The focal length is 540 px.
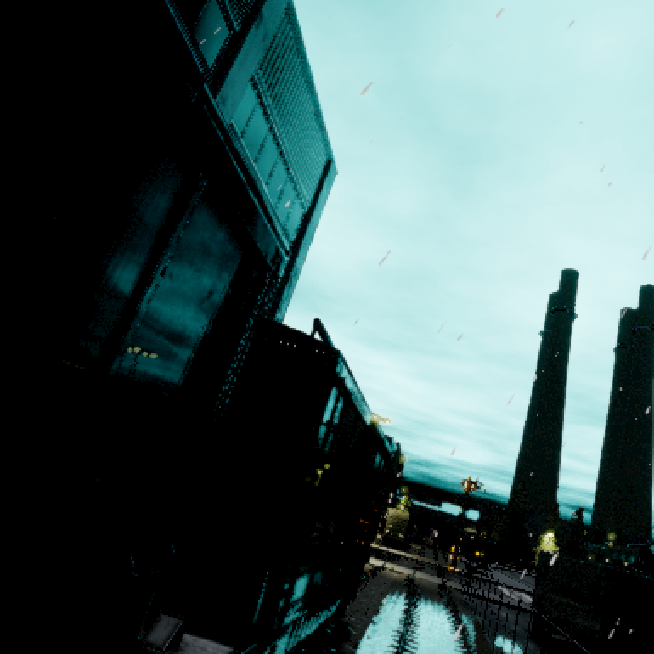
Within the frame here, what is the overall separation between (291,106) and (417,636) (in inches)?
676

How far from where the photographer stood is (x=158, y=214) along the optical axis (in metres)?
2.93

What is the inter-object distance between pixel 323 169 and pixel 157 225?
61.1ft

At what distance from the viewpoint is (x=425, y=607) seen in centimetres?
2489

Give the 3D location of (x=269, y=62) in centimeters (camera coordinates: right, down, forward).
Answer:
(-152, -725, 1452)

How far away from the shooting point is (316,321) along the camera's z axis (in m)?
7.52

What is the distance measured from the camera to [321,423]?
7242mm

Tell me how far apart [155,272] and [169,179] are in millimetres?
494

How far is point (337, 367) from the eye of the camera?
729 centimetres

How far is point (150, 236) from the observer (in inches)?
115

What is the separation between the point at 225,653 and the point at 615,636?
15.6 metres

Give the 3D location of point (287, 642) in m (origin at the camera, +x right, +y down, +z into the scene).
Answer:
(-0.55, 5.02, 9.39)

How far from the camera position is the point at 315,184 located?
20.2 metres

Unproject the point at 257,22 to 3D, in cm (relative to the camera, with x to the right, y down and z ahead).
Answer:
(-166, -747, 1302)

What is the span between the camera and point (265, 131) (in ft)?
51.4

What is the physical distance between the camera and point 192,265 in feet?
11.1
